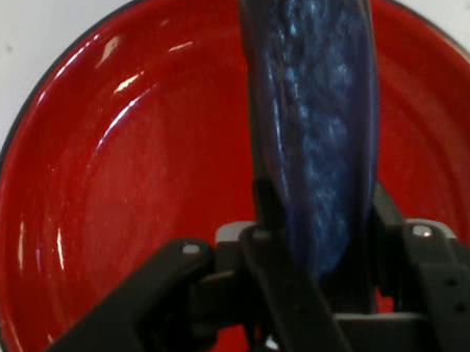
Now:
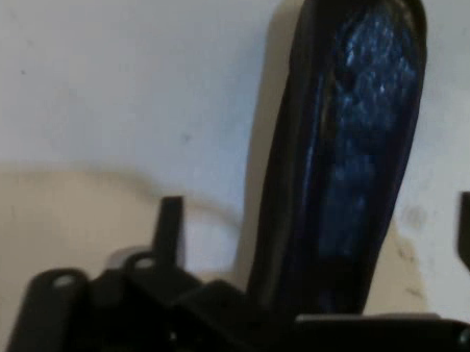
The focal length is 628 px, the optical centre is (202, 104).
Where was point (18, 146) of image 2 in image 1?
out of view
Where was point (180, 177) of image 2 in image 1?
out of view
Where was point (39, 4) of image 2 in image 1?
out of view
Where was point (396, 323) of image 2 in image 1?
on the gripper
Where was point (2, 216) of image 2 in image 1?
out of view
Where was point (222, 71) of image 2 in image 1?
out of view
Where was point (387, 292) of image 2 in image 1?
out of view
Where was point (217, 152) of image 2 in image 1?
out of view
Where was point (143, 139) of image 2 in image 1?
out of view
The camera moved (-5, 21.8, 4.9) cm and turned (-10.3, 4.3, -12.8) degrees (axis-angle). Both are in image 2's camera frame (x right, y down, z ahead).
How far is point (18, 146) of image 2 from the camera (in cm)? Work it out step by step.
Match in image 1: out of view, so can't triangulate
Depth by eye ≈ 22.0 cm
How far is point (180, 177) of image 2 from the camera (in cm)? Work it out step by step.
Match in image 1: out of view, so can't triangulate
Depth by eye ≈ 22.4 cm
